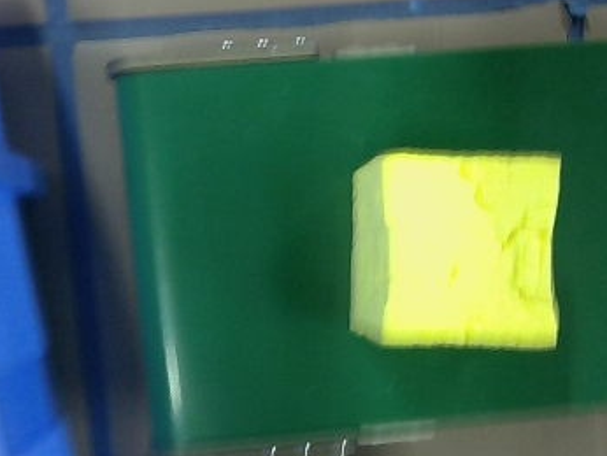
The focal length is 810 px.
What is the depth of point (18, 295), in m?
0.327
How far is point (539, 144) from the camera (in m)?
0.318
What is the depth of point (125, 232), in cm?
37.9
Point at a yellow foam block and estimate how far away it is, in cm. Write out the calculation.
Pixel: (453, 228)
Endpoints: (353, 248), (551, 251)
Span in pixels = sqrt((551 - 353)^2 + (251 - 248)^2) = 198 px
Real span: about 7.2 cm
Depth = focal length * real span / span in pixels = 810 * 7.2 / 198 = 29.5 cm
